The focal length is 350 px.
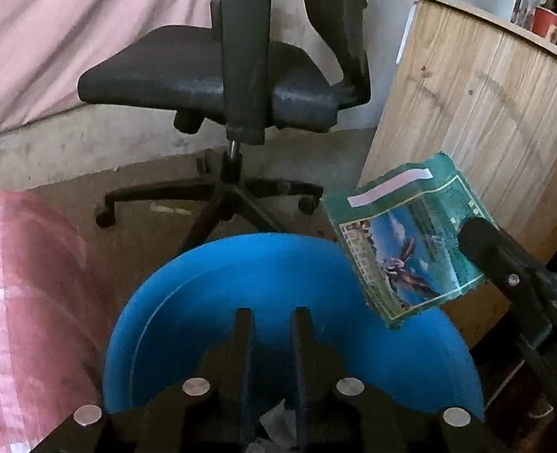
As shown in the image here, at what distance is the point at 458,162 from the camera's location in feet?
1.68

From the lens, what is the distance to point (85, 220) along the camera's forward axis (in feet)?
2.93

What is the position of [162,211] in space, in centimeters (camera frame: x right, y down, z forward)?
(-33.8, -4.5, 98.4)

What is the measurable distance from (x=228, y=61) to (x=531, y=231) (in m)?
0.49

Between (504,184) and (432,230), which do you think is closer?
(432,230)

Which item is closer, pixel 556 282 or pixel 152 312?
pixel 556 282

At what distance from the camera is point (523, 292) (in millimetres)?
91

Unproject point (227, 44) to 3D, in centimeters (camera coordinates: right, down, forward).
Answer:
(-6.0, -21.7, 37.8)

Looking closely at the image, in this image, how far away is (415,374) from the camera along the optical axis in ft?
0.90

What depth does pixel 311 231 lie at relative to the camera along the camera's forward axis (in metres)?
1.04

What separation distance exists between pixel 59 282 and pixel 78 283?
4.8 centimetres

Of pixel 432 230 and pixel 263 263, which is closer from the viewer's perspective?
pixel 432 230

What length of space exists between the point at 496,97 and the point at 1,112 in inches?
44.13

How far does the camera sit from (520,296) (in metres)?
0.09

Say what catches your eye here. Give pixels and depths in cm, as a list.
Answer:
- green snack wrapper (410, 244): 14.6 cm
- wooden counter (496, 118): 43.7 cm
- blue trash bin (209, 278): 27.9 cm
- black office chair (244, 83): 41.6 cm

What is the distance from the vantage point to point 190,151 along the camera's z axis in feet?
4.12

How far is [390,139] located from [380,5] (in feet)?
3.54

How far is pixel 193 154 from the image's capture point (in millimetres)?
1254
